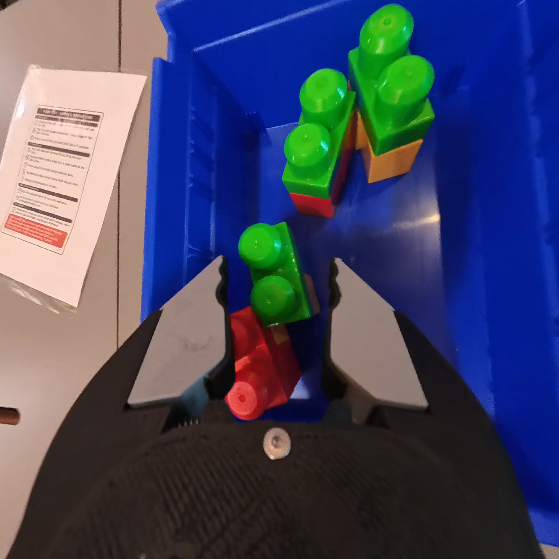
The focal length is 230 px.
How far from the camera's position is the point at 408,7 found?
0.136 meters

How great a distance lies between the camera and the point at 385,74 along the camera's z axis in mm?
123

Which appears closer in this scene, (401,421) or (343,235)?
(401,421)

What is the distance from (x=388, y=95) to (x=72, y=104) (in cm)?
39.4

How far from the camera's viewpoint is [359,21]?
0.144m

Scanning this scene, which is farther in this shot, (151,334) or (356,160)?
(356,160)

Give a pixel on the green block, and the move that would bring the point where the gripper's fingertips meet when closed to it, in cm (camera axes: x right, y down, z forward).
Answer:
(277, 278), offset (-0.1, 1.4, -2.2)

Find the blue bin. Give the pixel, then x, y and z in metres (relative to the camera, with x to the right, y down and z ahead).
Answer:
[483,272], at (0.144, -0.005, 0.165)

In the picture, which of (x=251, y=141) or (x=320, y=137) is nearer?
(x=320, y=137)

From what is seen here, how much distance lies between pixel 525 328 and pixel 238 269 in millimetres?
191

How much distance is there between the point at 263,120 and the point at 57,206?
28.4cm

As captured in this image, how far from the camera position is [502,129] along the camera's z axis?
14.7 centimetres

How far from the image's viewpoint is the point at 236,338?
0.136 metres

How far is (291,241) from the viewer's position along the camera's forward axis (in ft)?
0.469

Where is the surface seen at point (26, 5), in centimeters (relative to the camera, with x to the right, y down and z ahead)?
(-37.5, -40.6, 34.8)

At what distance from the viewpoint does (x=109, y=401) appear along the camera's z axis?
6.1cm

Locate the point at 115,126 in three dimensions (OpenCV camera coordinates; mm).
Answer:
(-196, -183, 280)

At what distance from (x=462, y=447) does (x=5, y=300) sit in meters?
0.479

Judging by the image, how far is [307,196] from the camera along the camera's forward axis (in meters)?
0.168
